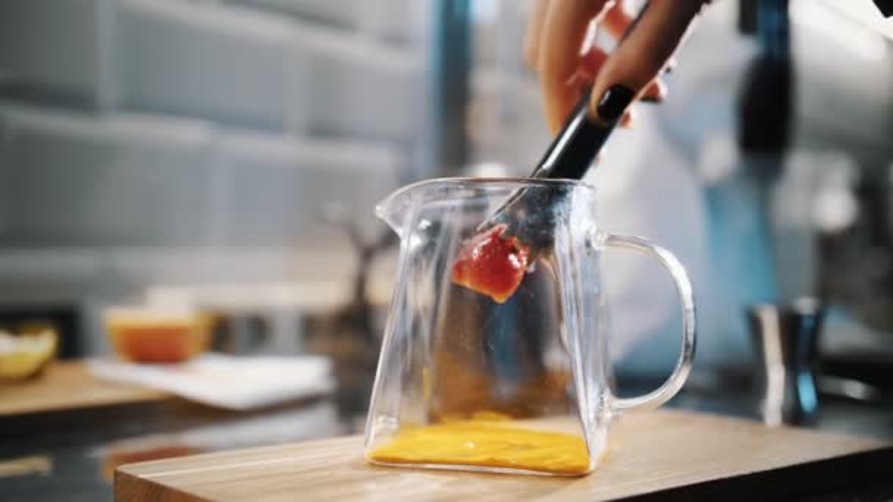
Question: Tell me how far into the scene the point at <485, 326> sits, measured from the camera.
Answer: Approximately 567 mm

Question: What depth does the camera see the glass pitcher handle at?
Answer: Approximately 557 mm

Question: How far away from the viewer does the glass pitcher base at <488, 448> sit?
Answer: Approximately 557 mm

